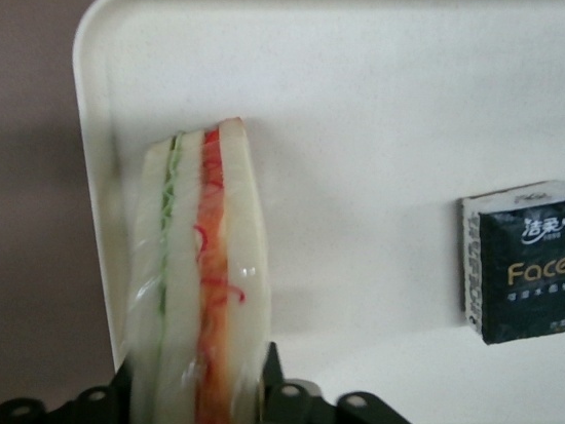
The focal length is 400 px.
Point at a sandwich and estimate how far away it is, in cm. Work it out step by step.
Location: (198, 293)
Opposite edges: (130, 282), (268, 282)
Span in pixels = 268 - 130 = 138 px
Actual span ≈ 4.4 cm
Distance = focal length · actual span / span in pixels = 400 · 4.4 / 138 = 12.8 cm
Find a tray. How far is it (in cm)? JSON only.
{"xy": [358, 87], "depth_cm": 19.1}
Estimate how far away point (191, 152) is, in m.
0.164
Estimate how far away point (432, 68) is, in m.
0.190
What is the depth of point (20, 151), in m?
0.195
